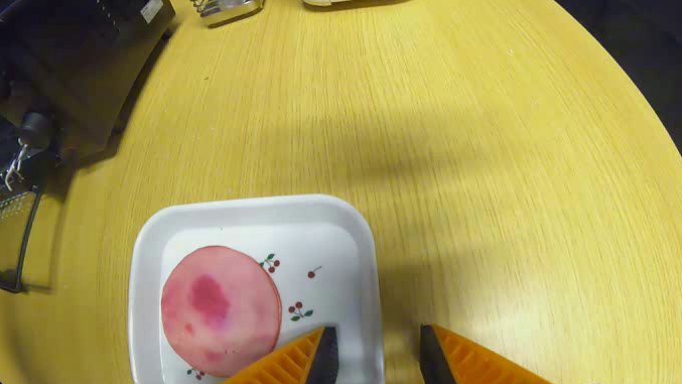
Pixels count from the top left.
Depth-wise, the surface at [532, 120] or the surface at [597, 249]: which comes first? The surface at [597, 249].
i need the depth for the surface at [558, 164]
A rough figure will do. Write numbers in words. Eighteen centimetres.
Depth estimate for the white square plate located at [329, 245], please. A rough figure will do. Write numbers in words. Eighteen centimetres.
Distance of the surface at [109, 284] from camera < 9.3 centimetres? No.
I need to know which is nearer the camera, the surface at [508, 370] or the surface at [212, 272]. The surface at [508, 370].
